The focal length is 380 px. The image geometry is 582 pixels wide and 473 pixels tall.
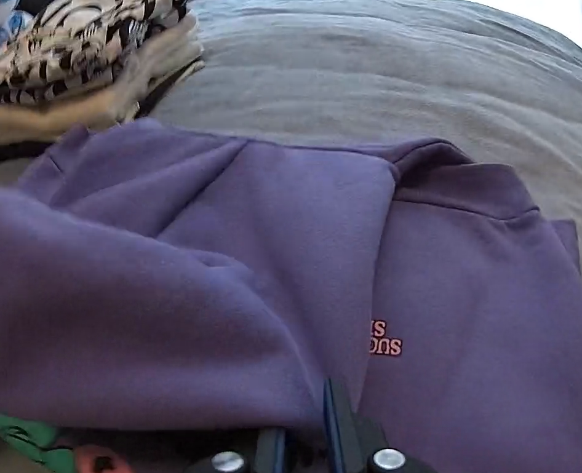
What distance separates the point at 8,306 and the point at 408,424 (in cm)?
17.8

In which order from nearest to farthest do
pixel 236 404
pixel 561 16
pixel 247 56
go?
1. pixel 236 404
2. pixel 247 56
3. pixel 561 16

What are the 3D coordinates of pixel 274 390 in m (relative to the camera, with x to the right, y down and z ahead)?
(-0.005, 0.043, 0.099)

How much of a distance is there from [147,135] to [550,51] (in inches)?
33.74

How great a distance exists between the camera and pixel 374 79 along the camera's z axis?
46.4cm

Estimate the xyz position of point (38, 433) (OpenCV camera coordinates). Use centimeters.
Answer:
(-10.5, 7.5, 11.2)

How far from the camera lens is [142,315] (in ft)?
0.357

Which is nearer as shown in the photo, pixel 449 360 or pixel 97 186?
pixel 449 360

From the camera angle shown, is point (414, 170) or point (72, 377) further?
point (414, 170)

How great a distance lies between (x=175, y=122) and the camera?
418mm

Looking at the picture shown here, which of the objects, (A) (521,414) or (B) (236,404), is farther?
(A) (521,414)

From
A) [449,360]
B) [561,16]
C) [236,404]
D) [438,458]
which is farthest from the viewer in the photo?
[561,16]

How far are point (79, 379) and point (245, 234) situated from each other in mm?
123

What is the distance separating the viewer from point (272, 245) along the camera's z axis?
7.73 inches

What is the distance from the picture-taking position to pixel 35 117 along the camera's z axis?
15.84 inches

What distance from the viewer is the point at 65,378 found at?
0.104 m

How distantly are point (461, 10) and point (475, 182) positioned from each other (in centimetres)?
81.5

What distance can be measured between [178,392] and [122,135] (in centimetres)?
21.1

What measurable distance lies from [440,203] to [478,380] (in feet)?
0.456

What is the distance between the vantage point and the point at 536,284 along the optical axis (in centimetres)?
20.8

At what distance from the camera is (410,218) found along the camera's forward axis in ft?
0.834

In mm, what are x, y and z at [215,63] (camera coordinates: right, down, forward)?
(-123, -282, 555)

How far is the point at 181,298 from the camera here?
109 millimetres
